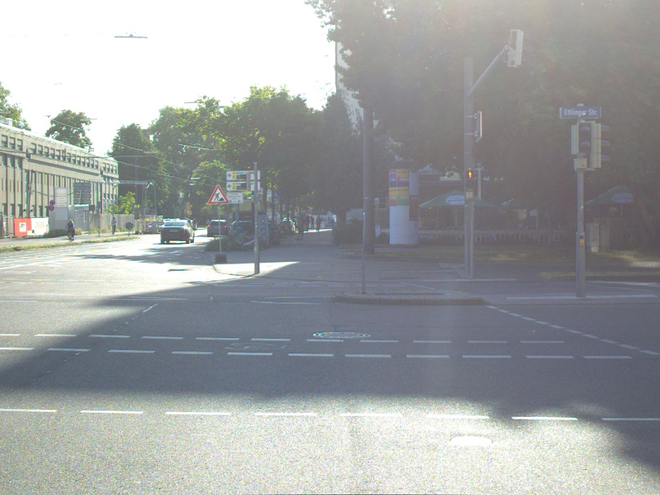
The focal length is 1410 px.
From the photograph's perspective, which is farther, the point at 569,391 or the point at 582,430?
the point at 569,391

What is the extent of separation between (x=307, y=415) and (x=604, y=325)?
9846 mm

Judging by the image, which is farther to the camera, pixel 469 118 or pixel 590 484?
pixel 469 118

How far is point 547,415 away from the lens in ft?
38.6

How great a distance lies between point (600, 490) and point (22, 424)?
4547 millimetres

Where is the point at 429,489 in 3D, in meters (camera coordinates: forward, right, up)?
(8.41, 0.59, -1.43)

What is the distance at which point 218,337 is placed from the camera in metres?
18.5

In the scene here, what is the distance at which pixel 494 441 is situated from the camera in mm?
10357

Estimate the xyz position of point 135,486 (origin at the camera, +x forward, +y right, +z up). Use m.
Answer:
(8.40, -1.15, -1.41)

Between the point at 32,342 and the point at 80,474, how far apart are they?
9.01 metres

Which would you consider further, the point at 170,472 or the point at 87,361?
the point at 87,361

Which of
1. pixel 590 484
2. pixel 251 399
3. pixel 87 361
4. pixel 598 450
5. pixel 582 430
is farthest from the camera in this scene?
pixel 87 361

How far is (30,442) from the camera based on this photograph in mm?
9930

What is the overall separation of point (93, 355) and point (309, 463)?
711 cm

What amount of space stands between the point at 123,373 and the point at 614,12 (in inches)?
1283

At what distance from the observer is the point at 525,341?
1830 centimetres

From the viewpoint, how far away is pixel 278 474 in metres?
8.84

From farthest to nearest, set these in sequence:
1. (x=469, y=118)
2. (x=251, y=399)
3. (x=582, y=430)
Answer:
(x=469, y=118)
(x=251, y=399)
(x=582, y=430)

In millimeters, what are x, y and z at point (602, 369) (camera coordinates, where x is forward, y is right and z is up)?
(15312, 2956, -1318)

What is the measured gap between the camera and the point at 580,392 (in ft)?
43.7

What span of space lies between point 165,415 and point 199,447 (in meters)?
1.79

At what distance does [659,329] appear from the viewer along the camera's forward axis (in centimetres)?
1976

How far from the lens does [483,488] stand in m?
8.51
